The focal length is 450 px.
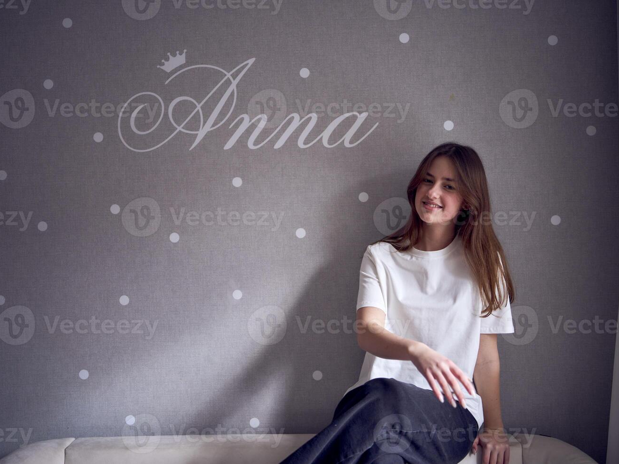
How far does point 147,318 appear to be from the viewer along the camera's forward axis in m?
1.51

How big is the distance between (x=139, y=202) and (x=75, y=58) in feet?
1.76

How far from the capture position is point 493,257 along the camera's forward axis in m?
1.38

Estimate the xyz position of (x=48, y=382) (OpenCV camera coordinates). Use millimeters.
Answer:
(-899, 518, 1519)

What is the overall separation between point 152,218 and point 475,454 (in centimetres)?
126

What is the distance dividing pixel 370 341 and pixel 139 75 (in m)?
1.15

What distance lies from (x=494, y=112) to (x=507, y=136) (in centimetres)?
9

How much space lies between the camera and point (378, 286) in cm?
139

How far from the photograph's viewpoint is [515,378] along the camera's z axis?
1504 millimetres

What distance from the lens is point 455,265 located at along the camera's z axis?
54.9 inches

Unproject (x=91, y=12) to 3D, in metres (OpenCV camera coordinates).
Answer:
(-0.74, -0.74, 1.50)

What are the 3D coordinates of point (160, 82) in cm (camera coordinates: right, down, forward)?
(-50, -51, 150)

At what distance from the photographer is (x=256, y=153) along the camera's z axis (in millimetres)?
1497

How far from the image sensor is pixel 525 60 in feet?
4.88

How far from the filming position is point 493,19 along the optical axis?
1.49 meters

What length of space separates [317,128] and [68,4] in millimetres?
944

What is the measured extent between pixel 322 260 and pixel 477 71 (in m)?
0.81

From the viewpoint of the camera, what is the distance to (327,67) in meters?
1.49
